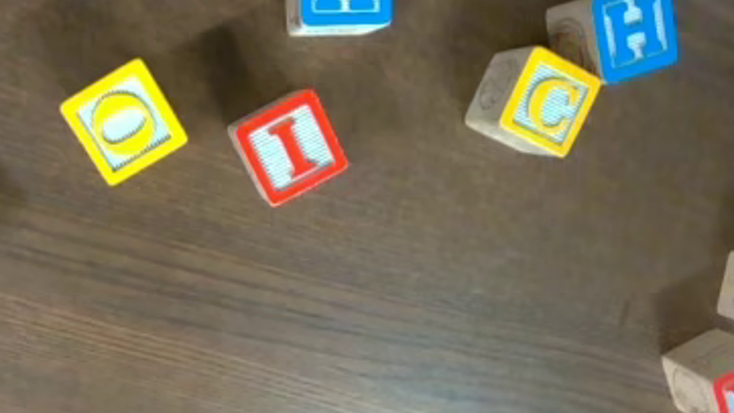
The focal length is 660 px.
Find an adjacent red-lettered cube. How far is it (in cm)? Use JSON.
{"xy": [283, 137], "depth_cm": 21.9}
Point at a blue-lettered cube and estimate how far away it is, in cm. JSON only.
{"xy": [615, 33], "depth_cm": 23.0}
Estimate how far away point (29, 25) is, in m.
0.229
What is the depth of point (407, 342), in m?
0.277
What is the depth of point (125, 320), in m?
0.257
